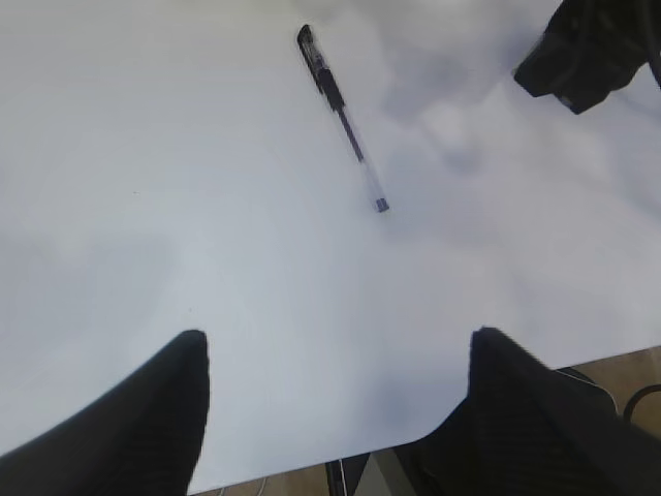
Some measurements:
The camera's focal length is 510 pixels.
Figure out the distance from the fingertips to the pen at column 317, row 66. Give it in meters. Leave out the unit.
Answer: 0.297
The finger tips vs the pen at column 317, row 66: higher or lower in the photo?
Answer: lower
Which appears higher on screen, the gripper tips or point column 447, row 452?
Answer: the gripper tips
